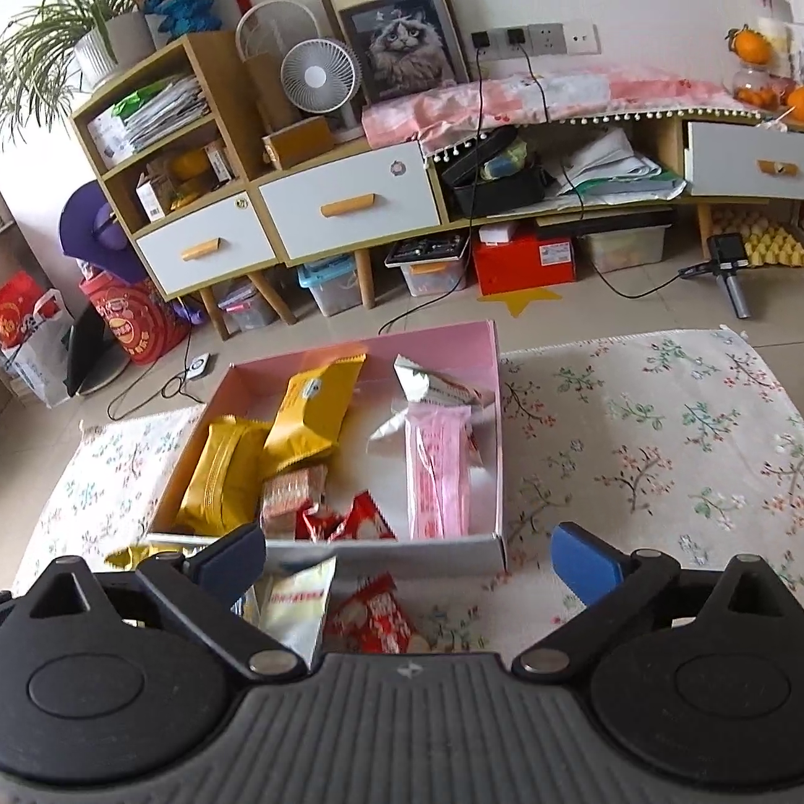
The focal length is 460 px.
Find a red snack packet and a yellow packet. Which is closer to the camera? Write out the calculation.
Red snack packet: at (362, 523), depth ≈ 26.7 cm
Yellow packet: at (317, 397), depth ≈ 34.5 cm
Comparison: 26.7 < 34.5
Answer: red snack packet
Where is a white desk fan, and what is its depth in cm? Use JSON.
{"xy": [320, 71], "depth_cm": 77.5}
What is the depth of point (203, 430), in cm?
37.0
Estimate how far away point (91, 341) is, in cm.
135.4
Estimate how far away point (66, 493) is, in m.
0.441
